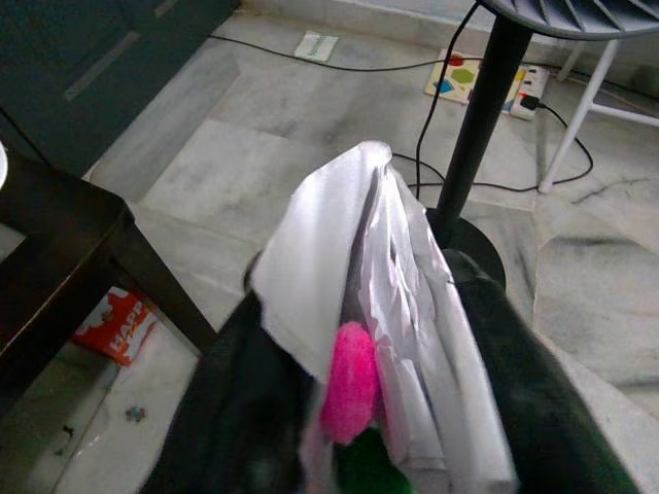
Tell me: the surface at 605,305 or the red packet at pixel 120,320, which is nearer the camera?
It's the red packet at pixel 120,320.

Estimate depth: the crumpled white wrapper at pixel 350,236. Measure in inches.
2.8 inches.

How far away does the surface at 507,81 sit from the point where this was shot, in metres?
Looks like 0.446 metres.

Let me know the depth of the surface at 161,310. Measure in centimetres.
It's about 49.2 centimetres away.

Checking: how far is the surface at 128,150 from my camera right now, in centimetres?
Close to 96.0 centimetres.

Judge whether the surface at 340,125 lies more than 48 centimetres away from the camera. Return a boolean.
True

